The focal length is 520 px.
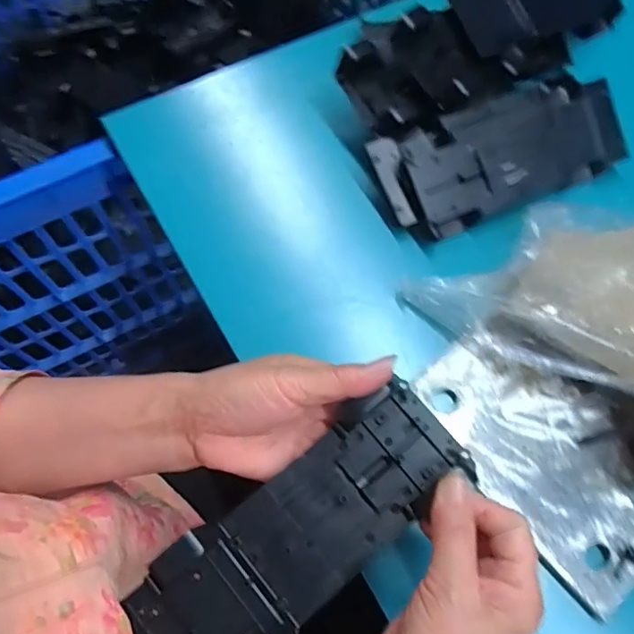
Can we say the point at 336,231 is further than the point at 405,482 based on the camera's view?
Yes

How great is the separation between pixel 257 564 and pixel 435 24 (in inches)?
17.37

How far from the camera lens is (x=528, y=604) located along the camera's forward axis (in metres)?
0.23

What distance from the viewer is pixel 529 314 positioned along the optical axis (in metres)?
0.36

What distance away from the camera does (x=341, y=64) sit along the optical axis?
44.7 centimetres

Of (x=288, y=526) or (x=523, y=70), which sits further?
(x=523, y=70)

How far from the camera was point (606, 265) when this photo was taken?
37.9 centimetres

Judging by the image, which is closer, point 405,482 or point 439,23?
point 405,482

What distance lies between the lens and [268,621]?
25.9 centimetres

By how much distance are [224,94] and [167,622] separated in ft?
1.39

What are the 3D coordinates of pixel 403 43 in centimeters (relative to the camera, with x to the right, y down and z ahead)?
(7.5, -22.9, 45.9)

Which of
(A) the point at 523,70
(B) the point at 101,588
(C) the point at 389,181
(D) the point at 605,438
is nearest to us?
(B) the point at 101,588

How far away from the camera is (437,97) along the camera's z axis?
0.45 metres

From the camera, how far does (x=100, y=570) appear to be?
9.76 inches

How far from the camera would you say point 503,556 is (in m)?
0.24

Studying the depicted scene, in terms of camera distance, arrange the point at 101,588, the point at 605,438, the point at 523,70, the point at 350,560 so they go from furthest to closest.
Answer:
the point at 523,70 → the point at 605,438 → the point at 350,560 → the point at 101,588

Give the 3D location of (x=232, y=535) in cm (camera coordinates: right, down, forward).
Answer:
(-4.5, 11.8, 27.6)

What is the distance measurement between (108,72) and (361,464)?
2.629 ft

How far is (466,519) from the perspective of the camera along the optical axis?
239 mm

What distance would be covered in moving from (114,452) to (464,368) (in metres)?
0.24

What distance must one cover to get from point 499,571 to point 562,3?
531 mm

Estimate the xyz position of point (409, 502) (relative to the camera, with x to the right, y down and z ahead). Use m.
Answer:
(0.051, 0.102, 0.278)

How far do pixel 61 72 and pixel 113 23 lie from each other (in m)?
0.12
